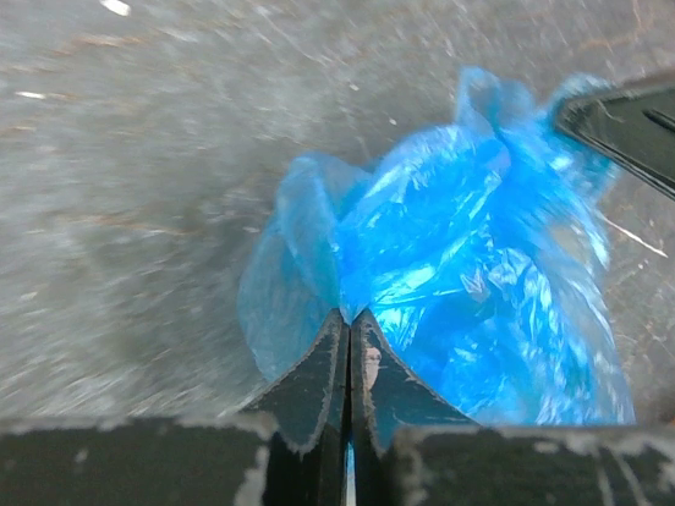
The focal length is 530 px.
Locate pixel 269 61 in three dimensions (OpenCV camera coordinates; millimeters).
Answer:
(-32, -91, 253)

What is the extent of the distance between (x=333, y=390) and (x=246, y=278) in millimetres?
136

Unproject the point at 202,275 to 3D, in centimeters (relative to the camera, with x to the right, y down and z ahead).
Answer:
(-5.5, 0.9, 21.7)

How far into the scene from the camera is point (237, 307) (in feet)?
0.720

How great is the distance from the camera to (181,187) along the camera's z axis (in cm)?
22.2

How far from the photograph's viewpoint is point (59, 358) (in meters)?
0.191

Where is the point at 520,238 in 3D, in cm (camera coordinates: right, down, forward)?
(6.7, -0.5, 19.0)

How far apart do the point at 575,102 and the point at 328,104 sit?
113 mm

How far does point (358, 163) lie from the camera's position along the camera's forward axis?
10.17 inches

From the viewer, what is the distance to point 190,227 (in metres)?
0.220

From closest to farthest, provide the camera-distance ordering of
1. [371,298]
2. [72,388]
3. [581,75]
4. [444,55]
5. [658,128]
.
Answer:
[371,298] → [72,388] → [658,128] → [444,55] → [581,75]

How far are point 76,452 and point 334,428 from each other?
0.145 ft

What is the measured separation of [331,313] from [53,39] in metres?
0.170

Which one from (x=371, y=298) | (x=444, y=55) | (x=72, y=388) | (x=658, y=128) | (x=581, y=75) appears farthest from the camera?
(x=581, y=75)

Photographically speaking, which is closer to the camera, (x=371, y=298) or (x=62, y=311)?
(x=371, y=298)

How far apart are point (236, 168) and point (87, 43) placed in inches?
3.07

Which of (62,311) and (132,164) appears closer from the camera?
(62,311)

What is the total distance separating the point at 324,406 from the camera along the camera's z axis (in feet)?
0.272

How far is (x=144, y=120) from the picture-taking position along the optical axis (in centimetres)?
22.3

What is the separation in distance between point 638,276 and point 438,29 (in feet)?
0.632

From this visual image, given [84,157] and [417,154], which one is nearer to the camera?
[417,154]

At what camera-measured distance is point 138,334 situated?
20.3 centimetres

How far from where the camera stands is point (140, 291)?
20.7 centimetres
